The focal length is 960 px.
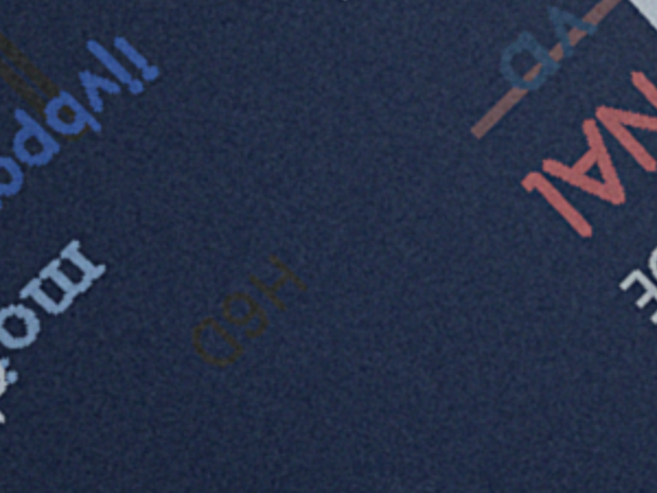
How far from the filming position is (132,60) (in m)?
0.137

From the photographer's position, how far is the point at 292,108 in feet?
0.449

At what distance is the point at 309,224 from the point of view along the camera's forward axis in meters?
0.138

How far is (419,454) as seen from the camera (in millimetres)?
141

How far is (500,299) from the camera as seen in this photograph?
0.455 feet

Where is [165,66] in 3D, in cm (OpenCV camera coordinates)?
(-2.2, -2.5, 13.7)

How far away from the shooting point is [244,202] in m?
0.138

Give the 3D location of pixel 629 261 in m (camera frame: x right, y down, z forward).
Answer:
(0.044, 0.002, 0.138)

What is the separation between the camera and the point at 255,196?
5.43 inches

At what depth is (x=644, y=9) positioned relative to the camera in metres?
0.151
